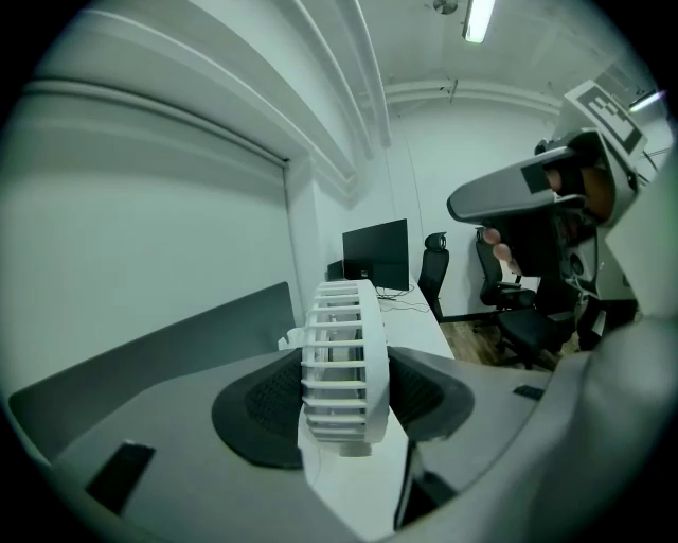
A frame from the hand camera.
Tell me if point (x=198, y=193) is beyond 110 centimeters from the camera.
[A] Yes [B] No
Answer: B
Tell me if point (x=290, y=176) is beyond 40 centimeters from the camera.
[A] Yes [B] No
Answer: A
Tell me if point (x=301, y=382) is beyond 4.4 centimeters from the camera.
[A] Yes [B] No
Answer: A
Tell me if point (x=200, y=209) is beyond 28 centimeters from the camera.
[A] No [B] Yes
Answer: B
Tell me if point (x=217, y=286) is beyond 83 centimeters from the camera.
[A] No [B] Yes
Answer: A
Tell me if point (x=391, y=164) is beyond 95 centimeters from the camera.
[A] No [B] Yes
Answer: B
